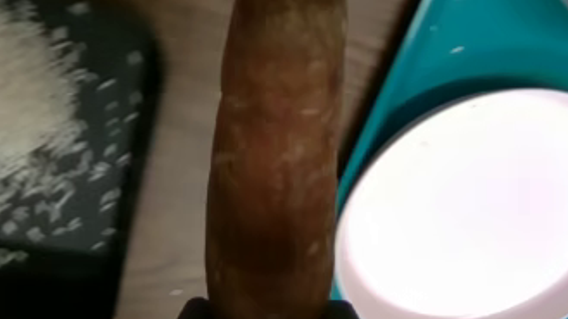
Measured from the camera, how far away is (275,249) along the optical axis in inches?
3.31

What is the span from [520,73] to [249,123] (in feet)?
0.852

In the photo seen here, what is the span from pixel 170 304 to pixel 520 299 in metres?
0.230

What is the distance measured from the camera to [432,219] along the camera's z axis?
0.342m

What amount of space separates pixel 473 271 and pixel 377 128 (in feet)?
0.429

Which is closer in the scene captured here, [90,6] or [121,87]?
[90,6]

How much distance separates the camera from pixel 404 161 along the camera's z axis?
12.41 inches

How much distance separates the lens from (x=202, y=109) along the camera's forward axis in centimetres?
29.4

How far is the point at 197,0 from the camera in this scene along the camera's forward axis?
0.265 metres

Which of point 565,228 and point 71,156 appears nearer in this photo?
point 71,156

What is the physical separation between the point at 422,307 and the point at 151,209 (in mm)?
187

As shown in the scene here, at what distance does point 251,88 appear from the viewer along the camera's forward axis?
3.34 inches

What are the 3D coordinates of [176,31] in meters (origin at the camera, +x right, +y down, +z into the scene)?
(-0.053, -0.063, 0.272)

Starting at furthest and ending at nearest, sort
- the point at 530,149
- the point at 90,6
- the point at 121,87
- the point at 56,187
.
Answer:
the point at 530,149, the point at 56,187, the point at 121,87, the point at 90,6

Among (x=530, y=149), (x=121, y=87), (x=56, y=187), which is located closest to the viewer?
(x=121, y=87)

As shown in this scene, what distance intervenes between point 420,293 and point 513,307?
6.8 centimetres

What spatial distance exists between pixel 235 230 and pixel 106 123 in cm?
22.0

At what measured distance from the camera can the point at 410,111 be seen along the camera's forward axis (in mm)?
307

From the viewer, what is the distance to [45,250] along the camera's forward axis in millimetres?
319

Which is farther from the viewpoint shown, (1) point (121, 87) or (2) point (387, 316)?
(2) point (387, 316)

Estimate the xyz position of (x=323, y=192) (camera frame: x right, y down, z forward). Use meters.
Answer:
(0.006, 0.005, 0.088)

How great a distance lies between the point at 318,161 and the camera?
0.087 metres

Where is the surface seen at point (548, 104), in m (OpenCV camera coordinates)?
(0.138, -0.029, 0.296)
